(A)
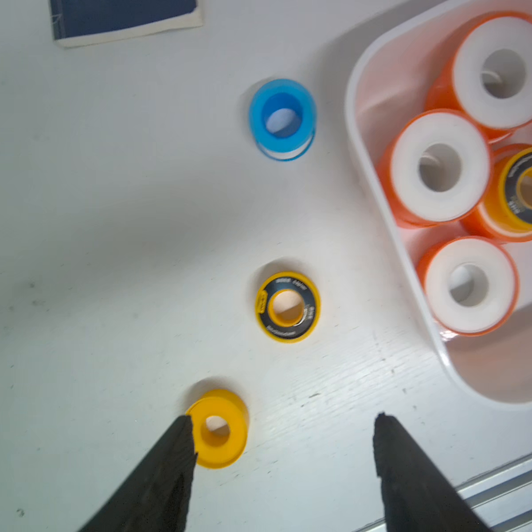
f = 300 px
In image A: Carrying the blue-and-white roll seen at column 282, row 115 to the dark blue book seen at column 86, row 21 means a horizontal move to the left in the frame.
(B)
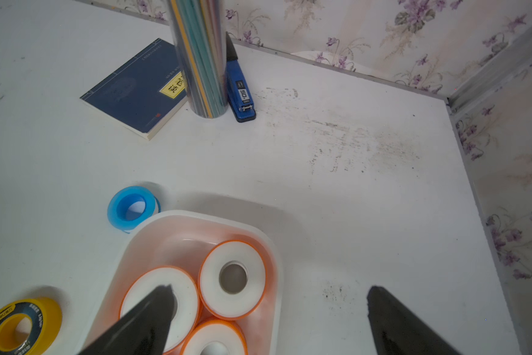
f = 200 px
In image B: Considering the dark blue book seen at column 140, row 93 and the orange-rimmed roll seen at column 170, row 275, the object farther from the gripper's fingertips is the dark blue book.
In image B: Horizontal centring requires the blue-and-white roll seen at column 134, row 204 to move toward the right.
